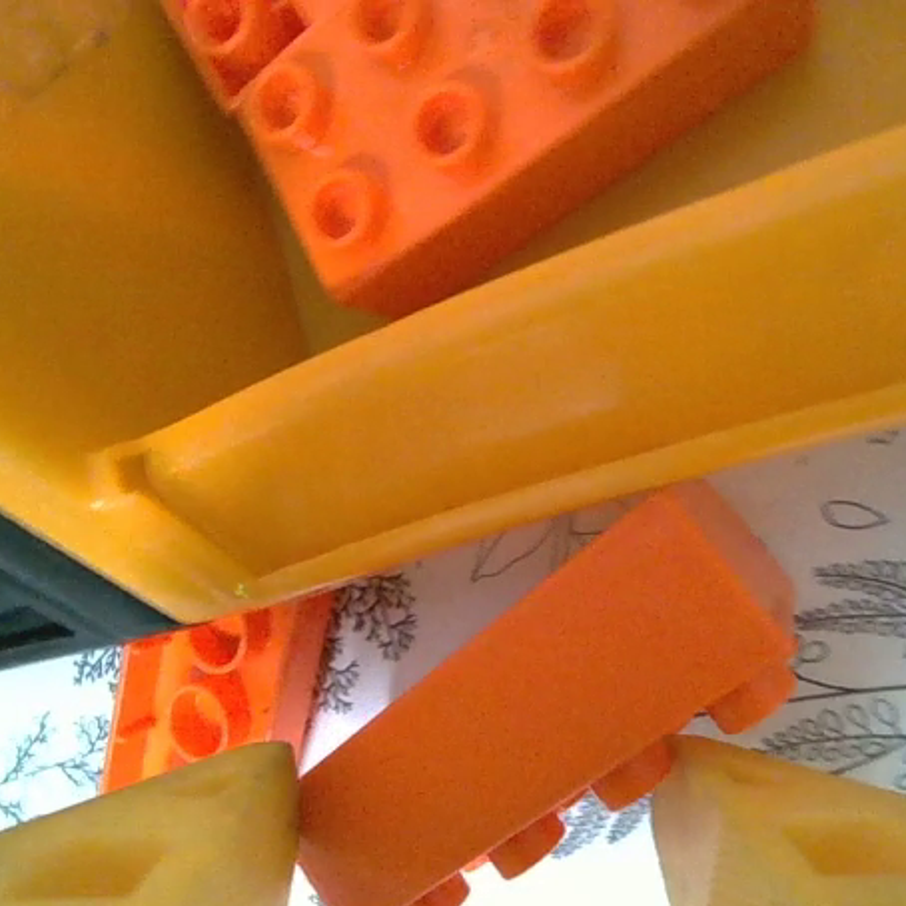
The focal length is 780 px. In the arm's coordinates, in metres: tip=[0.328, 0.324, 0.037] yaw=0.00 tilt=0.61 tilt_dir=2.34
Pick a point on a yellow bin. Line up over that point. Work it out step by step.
Yellow bin: pixel (623, 382)
Spot straight below the gripper: (478, 775)
Gap right in the picture ≈ 0.023 m
Gap up in the picture ≈ 0.044 m
Picture right, in the arm's axes = (cos(yaw), sin(yaw)) = (cos(0.00), sin(0.00)) = (1.000, 0.000)
Picture up, in the arm's axes = (-sin(yaw), cos(yaw)) = (0.000, 1.000)
Move = gap right × picture right + gap up × picture up = 0.023 × (1.000, 0.000) + 0.044 × (0.000, 1.000) = (0.023, 0.044) m
Goal = tip + move = (0.328, 0.324) + (0.023, 0.044) = (0.351, 0.368) m
Length of the move = √(0.023² + 0.044²) = 0.050 m
Lined up before the move (within 0.02 m)? 0.050 ≥ 0.02, so no
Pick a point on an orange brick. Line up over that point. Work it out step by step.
Orange brick: pixel (563, 661)
Spot straight below the gripper: (478, 775)
Gap right in the picture ≈ 0.012 m
Gap up in the picture ≈ 0.015 m
Picture right, in the arm's axes = (cos(yaw), sin(yaw)) = (cos(0.00), sin(0.00)) = (1.000, 0.000)
Picture up, in the arm's axes = (-sin(yaw), cos(yaw)) = (0.000, 1.000)
Move = gap right × picture right + gap up × picture up = 0.012 × (1.000, 0.000) + 0.015 × (0.000, 1.000) = (0.012, 0.015) m
Goal = tip + move = (0.328, 0.324) + (0.012, 0.015) = (0.340, 0.339) m
Length of the move = √(0.012² + 0.015²) = 0.019 m
Lined up before the move (within 0.02 m)? 0.019 < 0.02, so yes
